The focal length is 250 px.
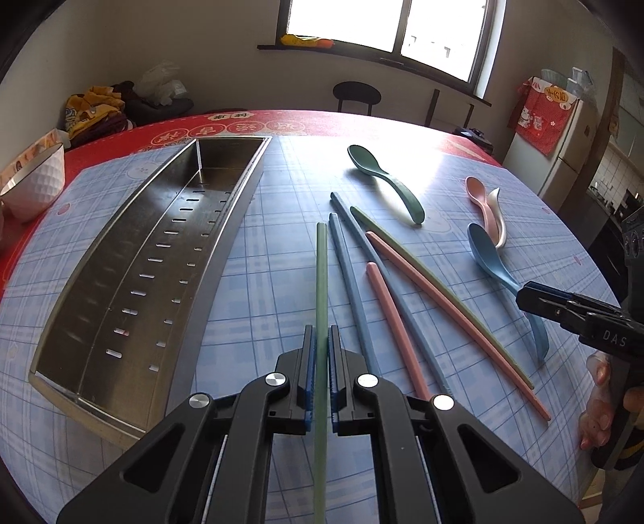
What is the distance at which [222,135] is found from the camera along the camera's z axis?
34.6cm

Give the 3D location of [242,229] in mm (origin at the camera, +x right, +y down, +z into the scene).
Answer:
(-63, -32, 194)

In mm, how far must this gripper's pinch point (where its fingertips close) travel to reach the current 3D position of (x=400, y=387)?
57

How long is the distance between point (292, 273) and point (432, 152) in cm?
41.4

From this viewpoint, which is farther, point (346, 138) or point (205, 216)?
point (346, 138)

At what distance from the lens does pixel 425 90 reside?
109.8 cm

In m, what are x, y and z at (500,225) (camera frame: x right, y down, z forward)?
(0.214, -0.050, 0.233)

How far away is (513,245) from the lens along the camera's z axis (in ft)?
0.795

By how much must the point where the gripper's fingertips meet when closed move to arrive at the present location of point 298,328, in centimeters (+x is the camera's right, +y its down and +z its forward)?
(-1.3, 0.1, 1.2)

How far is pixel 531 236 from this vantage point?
10.79 inches

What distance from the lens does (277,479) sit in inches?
3.31

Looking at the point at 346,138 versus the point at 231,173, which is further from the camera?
the point at 346,138

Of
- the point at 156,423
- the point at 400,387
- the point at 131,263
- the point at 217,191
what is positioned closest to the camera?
the point at 156,423

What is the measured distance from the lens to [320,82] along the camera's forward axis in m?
0.988

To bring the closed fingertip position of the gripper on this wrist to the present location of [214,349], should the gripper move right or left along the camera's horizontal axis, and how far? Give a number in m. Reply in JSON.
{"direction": "left", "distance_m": 0.059}

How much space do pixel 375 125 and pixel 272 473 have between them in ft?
1.921

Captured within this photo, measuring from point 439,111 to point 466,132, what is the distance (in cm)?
25.6

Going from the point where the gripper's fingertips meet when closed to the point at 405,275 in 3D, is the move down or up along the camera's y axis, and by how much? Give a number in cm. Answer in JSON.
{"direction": "up", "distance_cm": 2.9}

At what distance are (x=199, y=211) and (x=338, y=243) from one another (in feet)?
0.425

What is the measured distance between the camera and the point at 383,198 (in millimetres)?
254

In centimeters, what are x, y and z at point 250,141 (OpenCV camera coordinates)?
(-7.6, -13.9, 23.8)

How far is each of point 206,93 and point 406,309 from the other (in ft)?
4.193

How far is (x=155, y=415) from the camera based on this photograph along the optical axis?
0.063 metres

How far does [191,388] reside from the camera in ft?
0.353

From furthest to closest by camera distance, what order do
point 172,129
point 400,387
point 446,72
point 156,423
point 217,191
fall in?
point 446,72
point 172,129
point 217,191
point 400,387
point 156,423

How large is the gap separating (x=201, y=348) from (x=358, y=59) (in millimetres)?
1388

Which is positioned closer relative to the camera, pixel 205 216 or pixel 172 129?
pixel 205 216
